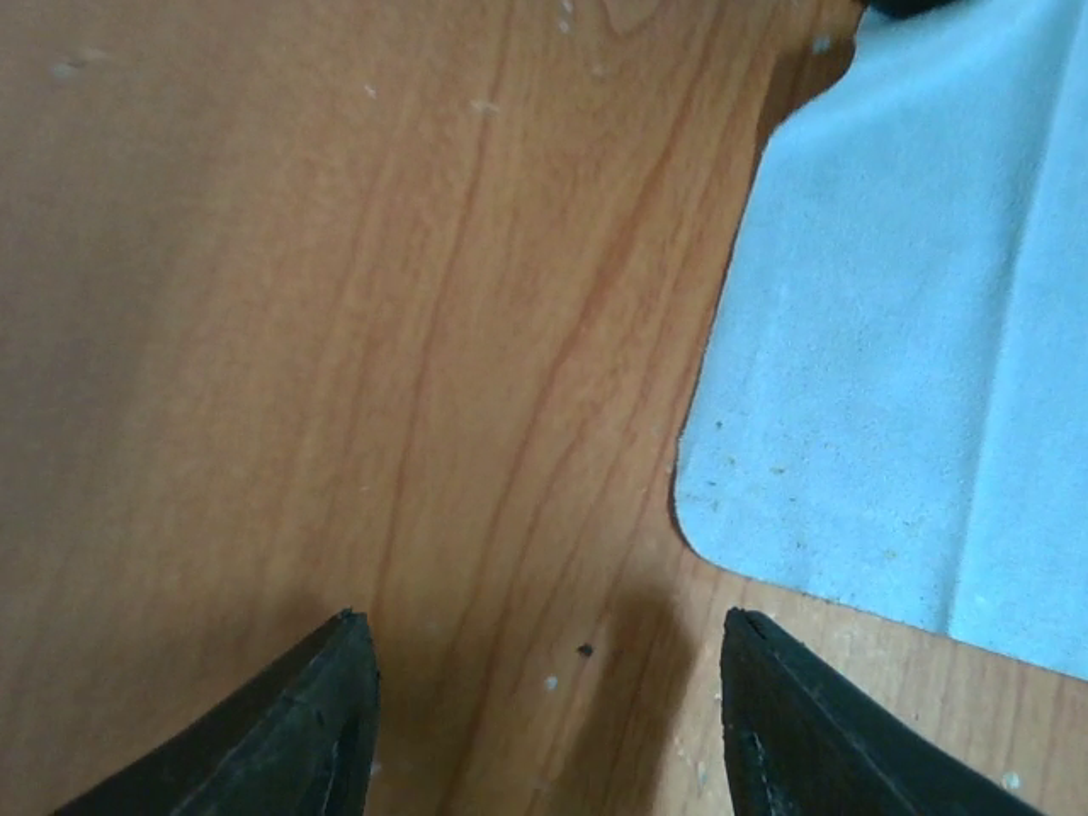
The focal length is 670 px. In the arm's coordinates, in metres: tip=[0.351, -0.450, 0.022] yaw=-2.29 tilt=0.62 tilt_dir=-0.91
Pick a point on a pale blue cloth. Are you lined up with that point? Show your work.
Pale blue cloth: at (886, 437)
Spot straight below the gripper: (541, 645)
Error right in the picture ≈ 0.060 m
Error up in the picture ≈ 0.033 m
Picture right, in the arm's axes = (cos(yaw), sin(yaw)) = (cos(-2.29), sin(-2.29)) = (-0.659, -0.752)
Picture up, in the arm's axes = (-sin(yaw), cos(yaw)) = (0.752, -0.659)
Move = error right * picture right + error up * picture up = 0.060 * (-0.659, -0.752) + 0.033 * (0.752, -0.659) = (-0.015, -0.067) m
Target = tip + move = (0.351, -0.450) + (-0.015, -0.067) = (0.336, -0.517) m
Length of the move = sqrt((-0.015)^2 + (-0.067)^2) = 0.069 m
Lined up (within 0.02 m)? 0.069 >= 0.02, so no
